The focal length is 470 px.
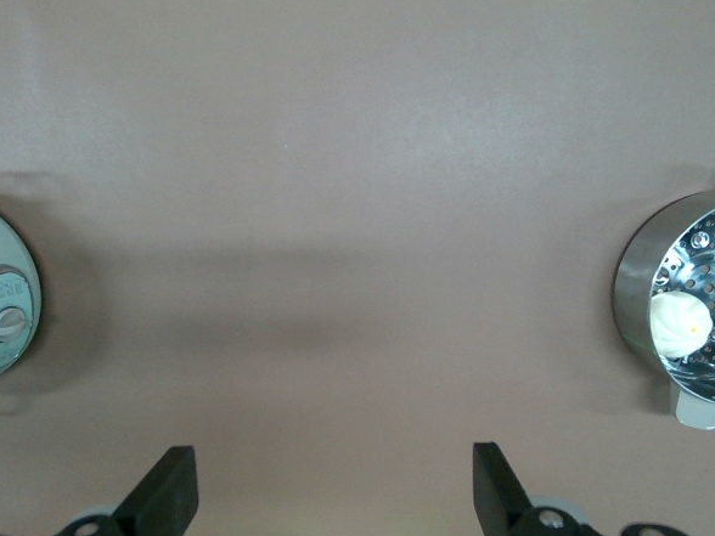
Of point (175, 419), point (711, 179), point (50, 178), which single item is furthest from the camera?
point (175, 419)

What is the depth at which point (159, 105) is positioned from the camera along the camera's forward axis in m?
0.556

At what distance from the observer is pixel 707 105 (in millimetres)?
525

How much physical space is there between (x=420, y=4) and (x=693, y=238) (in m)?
0.422

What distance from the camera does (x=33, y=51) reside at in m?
0.553

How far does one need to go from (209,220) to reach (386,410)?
0.325m

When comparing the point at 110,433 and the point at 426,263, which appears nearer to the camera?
the point at 426,263

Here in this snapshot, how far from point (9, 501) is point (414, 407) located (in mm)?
578

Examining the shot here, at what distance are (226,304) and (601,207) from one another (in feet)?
1.536

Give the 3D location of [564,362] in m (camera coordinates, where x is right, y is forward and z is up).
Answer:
(0.261, 0.582, -0.120)

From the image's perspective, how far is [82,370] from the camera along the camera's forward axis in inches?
24.20

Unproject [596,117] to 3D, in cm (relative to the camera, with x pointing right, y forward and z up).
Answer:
(27.4, 53.3, 17.3)

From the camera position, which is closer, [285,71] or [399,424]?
[285,71]

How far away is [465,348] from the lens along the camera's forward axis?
585mm

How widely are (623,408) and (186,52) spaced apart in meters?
0.687

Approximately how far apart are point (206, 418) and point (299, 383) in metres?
0.136

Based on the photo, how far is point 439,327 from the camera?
0.582 m

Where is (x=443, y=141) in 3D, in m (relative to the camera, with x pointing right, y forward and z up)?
(0.100, 0.546, 0.146)

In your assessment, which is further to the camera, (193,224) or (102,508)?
(102,508)

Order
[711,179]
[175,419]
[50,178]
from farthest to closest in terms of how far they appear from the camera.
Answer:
[175,419]
[50,178]
[711,179]

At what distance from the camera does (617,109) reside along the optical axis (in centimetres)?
53.1

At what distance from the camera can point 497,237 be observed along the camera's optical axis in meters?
0.561

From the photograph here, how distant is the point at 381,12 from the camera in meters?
0.527
